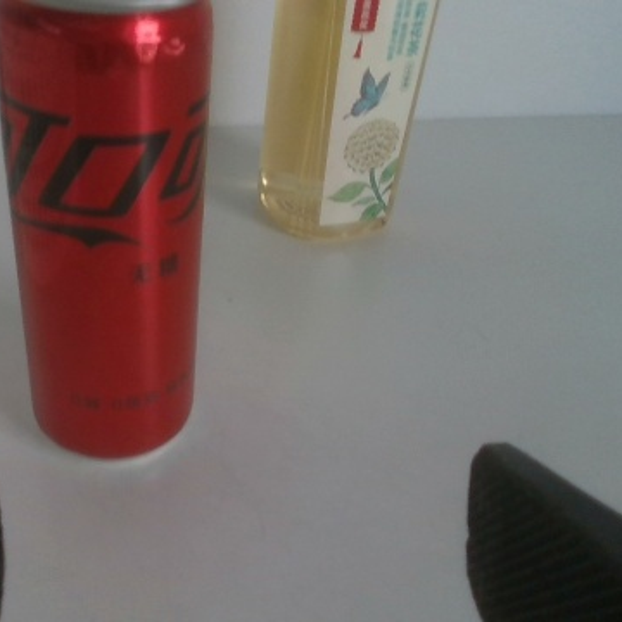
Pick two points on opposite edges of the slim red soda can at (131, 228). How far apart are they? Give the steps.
Real size ≈ 5.2 cm
Edge pixels: (14, 228), (201, 228)
Apparent size = 201 - 14 = 187 px
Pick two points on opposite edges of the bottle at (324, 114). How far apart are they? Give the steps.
Real size ≈ 6.7 cm
Edge pixels: (266, 109), (410, 123)
Apparent size = sqrt((410 - 266)^2 + (123 - 109)^2) = 145 px
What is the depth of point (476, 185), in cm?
45.6
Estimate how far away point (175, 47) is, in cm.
18.0
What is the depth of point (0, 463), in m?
0.254
